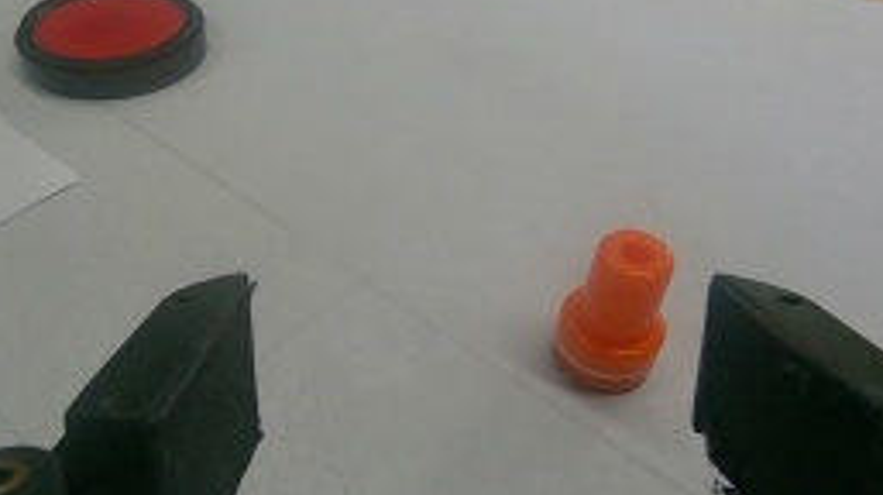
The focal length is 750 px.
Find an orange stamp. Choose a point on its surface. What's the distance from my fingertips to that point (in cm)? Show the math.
Where the fingertips would meet: pixel (470, 327), depth: about 11.2 cm
Orange stamp: pixel (613, 314), depth: about 17.3 cm
Forward = object depth - fingertip depth = 17.3 - 11.2 = 6.1 cm
Right of the fingertips: about 3.8 cm
Down from the fingertips: about 0.1 cm
Straight-line distance = sqrt(forward^2 + right^2 + down^2) = sqrt(6.1^2 + 3.8^2 + 0.1^2) = 7.2 cm
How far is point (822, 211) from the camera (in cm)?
24.0
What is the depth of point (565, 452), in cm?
17.6
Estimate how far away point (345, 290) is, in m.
0.208
